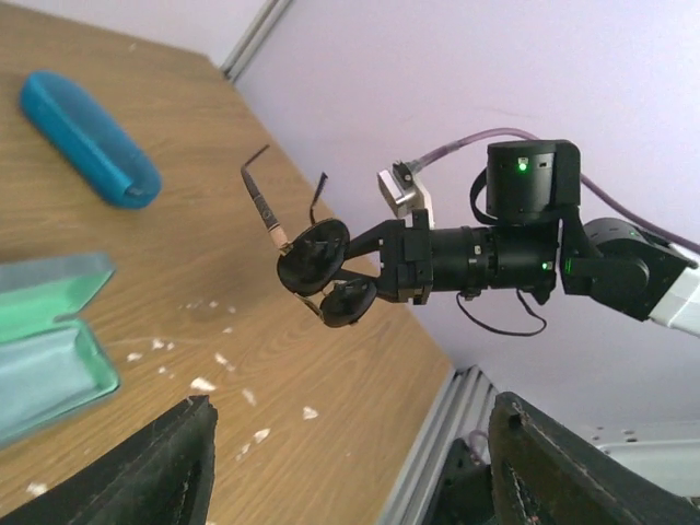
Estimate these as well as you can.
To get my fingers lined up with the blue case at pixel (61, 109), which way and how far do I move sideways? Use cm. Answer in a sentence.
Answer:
For the fingers to line up with the blue case at pixel (61, 109), the hand should shift 27.0 cm to the left.
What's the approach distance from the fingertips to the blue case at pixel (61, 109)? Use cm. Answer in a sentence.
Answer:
Only counting the approach direction, the blue case at pixel (61, 109) is forward of the fingertip plane by 35.1 cm.
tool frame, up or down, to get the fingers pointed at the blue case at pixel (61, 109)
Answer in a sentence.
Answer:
In the end effector's frame, pointing straight at the blue case at pixel (61, 109) requires the gripper to move up.
